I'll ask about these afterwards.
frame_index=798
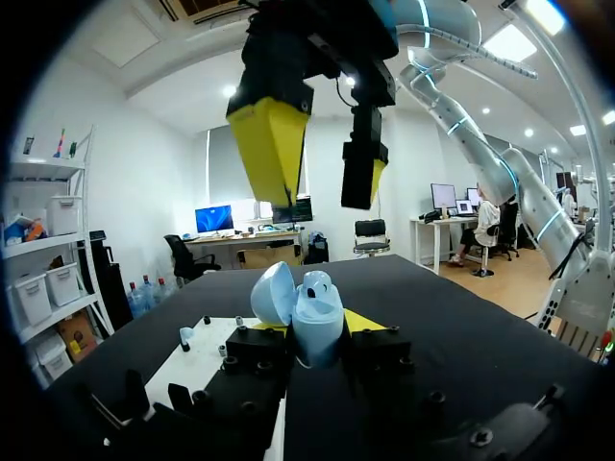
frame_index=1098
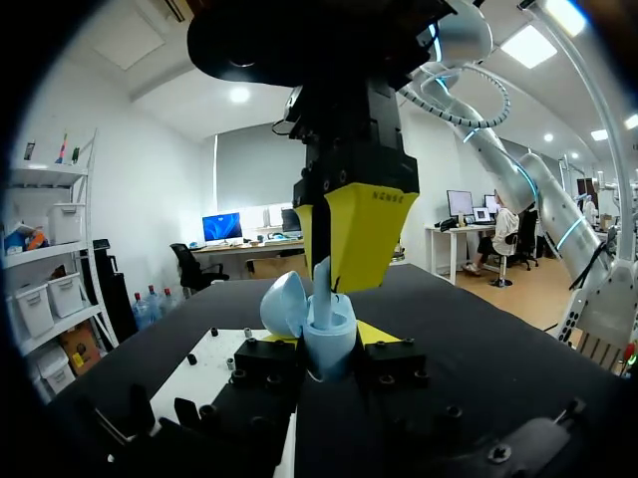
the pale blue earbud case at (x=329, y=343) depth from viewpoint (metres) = 0.08
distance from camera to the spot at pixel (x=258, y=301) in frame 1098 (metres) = 0.44
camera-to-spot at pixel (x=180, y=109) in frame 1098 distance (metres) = 1.63
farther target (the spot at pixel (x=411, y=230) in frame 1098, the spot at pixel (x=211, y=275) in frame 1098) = spot at pixel (x=411, y=230) in frame 1098
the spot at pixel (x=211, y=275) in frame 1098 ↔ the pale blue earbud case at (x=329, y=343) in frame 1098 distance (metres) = 2.26
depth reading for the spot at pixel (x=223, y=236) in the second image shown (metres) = 2.69
